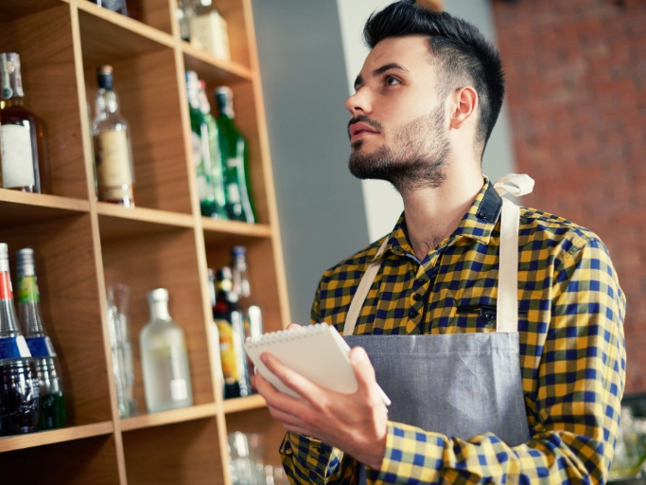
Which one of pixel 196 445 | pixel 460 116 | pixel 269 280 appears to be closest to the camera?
pixel 460 116

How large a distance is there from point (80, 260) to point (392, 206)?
88cm

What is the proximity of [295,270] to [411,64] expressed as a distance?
864mm

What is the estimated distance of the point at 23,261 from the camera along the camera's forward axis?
55.9 inches

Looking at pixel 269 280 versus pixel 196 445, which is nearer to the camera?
pixel 196 445

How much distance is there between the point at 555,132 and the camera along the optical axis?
3.60m

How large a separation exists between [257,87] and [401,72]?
86 centimetres

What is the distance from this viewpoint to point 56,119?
1541mm

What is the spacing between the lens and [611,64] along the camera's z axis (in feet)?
11.6

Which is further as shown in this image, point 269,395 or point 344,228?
point 344,228

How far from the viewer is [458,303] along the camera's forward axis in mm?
1197

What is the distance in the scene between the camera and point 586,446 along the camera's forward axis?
980mm

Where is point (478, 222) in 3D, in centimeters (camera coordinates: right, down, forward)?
(27, -3, 127)

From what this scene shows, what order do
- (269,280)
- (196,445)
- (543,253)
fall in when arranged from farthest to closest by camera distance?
1. (269,280)
2. (196,445)
3. (543,253)

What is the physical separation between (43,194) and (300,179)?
0.85 metres

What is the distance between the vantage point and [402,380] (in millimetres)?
1145

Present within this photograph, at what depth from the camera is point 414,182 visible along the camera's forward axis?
1351 mm

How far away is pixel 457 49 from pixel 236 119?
91cm

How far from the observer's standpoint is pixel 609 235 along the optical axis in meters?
3.49

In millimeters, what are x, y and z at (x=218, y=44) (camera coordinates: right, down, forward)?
(-302, -571, 2136)

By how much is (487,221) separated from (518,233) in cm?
7

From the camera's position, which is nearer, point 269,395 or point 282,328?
point 269,395

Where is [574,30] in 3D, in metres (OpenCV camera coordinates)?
(1.23, -1.03, 3.59)
